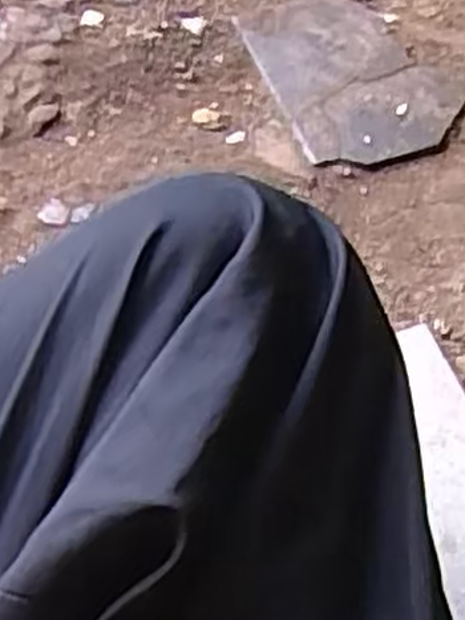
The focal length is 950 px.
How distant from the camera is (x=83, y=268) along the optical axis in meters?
0.340

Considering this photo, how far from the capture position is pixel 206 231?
33.3cm

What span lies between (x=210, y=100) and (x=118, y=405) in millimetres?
483

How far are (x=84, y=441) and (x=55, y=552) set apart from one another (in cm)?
4.0

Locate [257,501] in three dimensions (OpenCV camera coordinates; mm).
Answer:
(8, 59, 294)

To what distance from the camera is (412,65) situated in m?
0.742

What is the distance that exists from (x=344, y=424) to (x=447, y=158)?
1.335 feet

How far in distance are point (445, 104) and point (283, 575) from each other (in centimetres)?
49.9

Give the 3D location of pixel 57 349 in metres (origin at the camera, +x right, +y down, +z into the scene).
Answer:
(-0.060, 0.014, 0.332)

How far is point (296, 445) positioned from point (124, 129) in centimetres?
47.6

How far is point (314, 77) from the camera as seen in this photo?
74.7 cm

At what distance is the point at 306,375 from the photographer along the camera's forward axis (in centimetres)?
31.5

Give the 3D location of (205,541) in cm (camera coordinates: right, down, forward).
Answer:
(-0.8, 6.9, 28.3)

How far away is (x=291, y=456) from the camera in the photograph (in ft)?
1.000

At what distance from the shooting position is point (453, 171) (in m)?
0.682

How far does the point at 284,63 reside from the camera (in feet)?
2.501

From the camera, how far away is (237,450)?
29.0 centimetres
